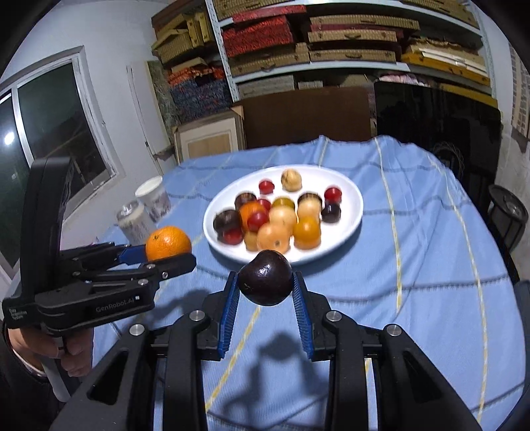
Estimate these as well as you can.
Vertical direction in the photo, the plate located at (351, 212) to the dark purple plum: down.
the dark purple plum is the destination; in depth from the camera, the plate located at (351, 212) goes closer
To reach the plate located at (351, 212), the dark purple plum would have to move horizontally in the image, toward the right.
